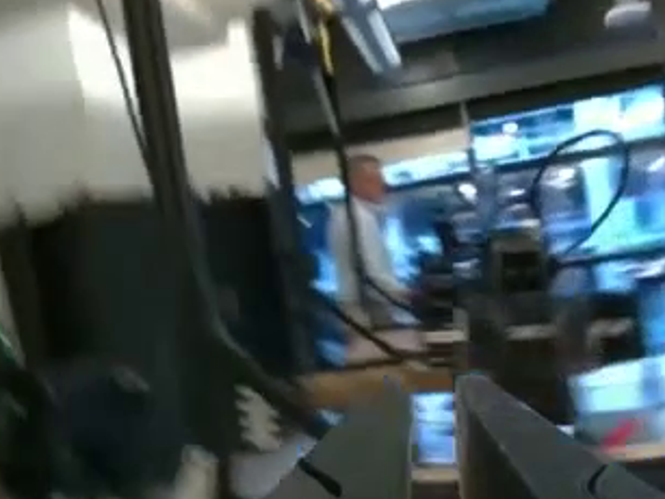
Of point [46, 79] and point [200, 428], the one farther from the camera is point [46, 79].
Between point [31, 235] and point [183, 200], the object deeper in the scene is point [31, 235].
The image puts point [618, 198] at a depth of 410 centimetres.
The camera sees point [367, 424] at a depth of 9 centimetres.
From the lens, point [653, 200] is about 406 centimetres away.
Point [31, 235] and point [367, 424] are 283 centimetres apart.
